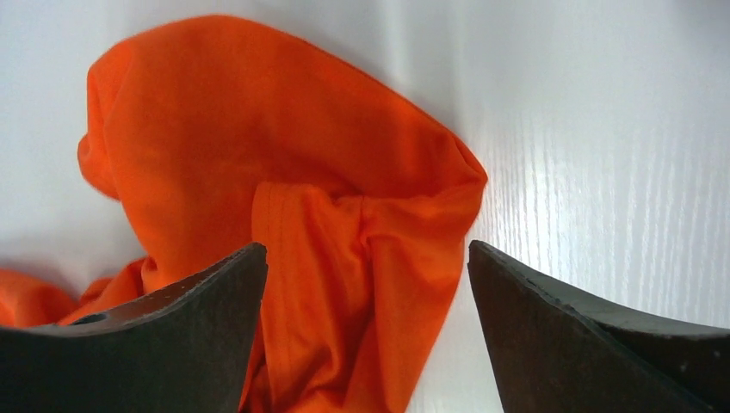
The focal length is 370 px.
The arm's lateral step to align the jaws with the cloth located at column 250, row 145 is 6 centimeters to the left.
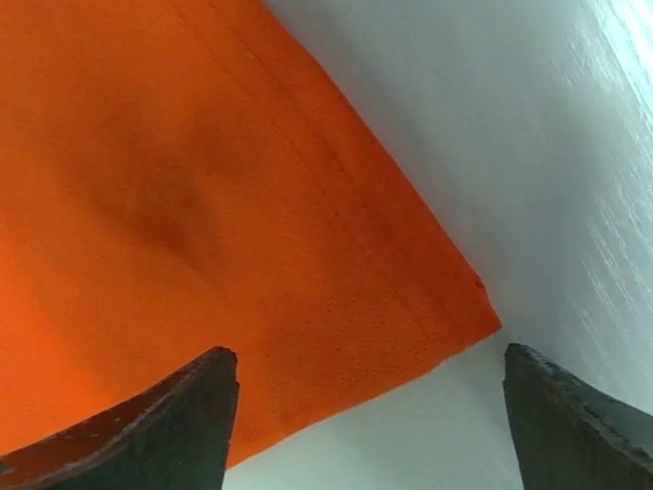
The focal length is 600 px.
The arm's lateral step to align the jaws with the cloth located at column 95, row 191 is 7 centimeters to the left.
